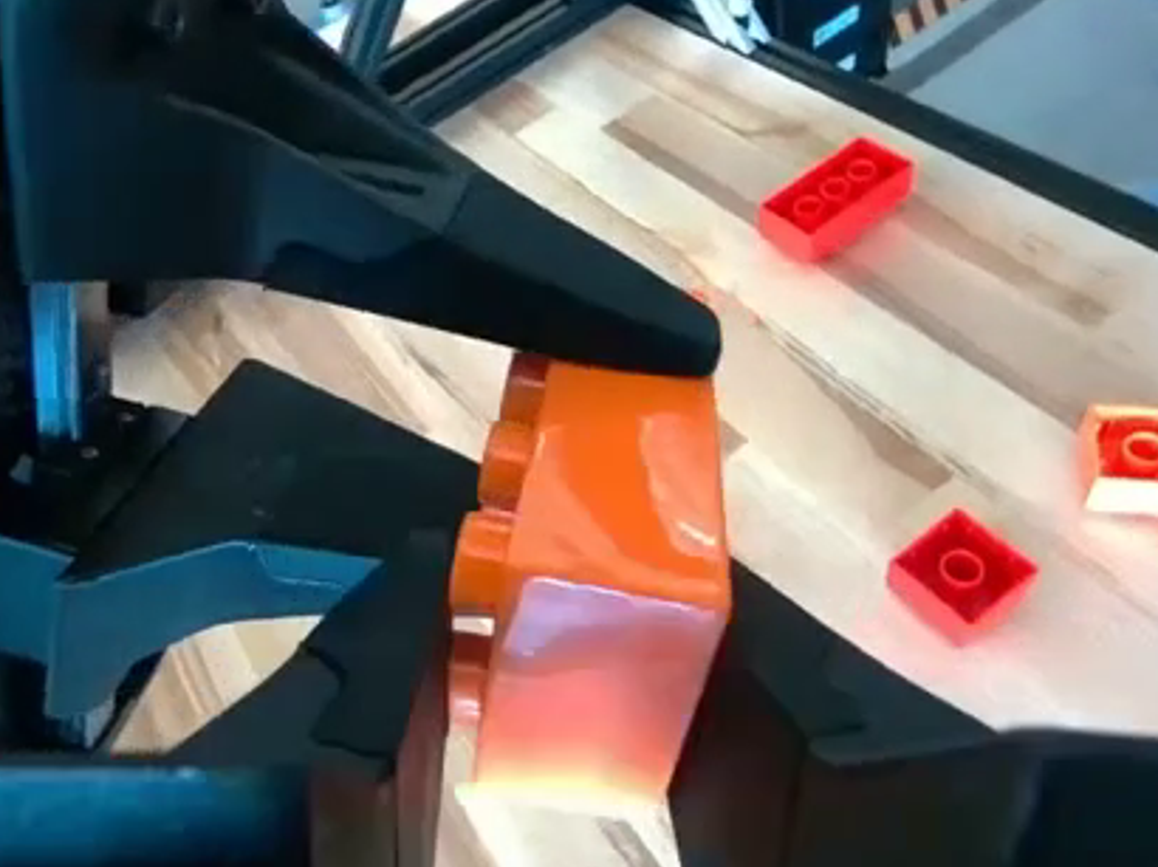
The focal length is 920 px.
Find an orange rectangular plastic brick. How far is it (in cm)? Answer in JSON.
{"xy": [1142, 447], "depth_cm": 30.3}
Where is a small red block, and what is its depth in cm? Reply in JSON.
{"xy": [834, 201], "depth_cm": 41.4}
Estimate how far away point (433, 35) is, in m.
0.591
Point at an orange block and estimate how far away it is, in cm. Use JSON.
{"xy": [588, 554], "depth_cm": 8.2}
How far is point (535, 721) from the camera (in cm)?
8.6
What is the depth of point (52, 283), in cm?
11.0
